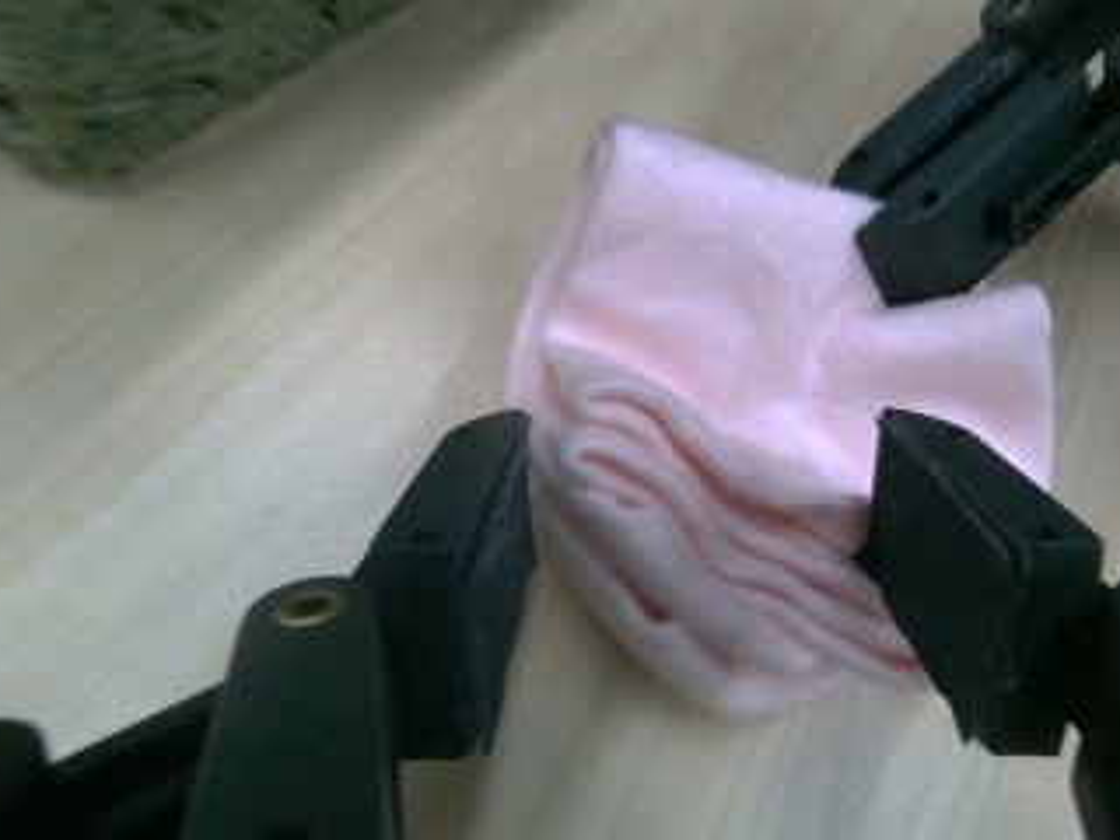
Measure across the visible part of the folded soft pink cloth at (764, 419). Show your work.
True size: about 7.1 cm
Edge pixels: (639, 661), (854, 248)
Apparent size = sqrt((854 - 639)^2 + (661 - 248)^2) = 466 px
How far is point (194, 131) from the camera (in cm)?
13.1
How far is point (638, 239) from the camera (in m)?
0.11
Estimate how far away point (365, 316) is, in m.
0.13
